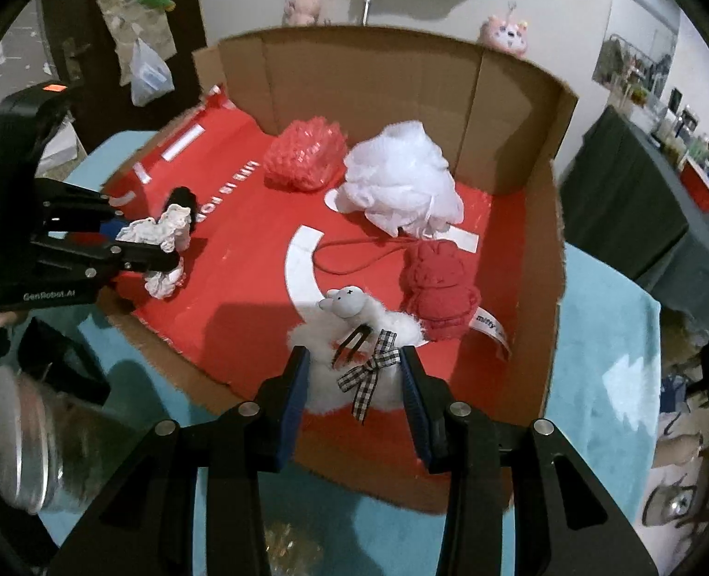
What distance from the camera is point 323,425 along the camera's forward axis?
144 mm

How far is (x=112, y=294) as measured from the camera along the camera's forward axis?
0.538ft

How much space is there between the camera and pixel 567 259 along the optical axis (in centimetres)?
21.5

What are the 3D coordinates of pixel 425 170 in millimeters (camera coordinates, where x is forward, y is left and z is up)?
(176, -48, 79)

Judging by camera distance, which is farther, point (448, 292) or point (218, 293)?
point (218, 293)

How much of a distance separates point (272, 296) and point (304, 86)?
0.691 feet

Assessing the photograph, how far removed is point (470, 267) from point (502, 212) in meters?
0.07

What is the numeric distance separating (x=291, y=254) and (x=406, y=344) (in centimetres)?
12.0

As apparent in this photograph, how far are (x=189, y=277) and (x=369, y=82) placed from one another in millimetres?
225

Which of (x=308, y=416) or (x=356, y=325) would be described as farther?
(x=308, y=416)

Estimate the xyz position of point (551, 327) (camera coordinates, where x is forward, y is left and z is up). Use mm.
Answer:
(104, -87, -18)

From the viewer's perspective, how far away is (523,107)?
0.531ft

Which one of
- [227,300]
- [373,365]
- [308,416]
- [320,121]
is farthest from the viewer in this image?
[320,121]

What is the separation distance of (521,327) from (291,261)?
158 millimetres

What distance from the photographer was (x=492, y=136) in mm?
198

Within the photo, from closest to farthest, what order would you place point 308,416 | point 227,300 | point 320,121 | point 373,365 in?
point 373,365, point 308,416, point 227,300, point 320,121

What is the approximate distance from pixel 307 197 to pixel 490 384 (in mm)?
203

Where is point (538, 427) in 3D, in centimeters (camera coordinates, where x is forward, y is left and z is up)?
(6.2, -5.3, -4.0)

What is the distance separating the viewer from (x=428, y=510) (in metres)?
0.09

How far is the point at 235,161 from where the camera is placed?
0.900ft

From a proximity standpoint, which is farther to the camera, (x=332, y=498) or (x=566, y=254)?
(x=566, y=254)

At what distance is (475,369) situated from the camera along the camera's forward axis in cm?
15.7

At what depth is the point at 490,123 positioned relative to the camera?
0.620ft
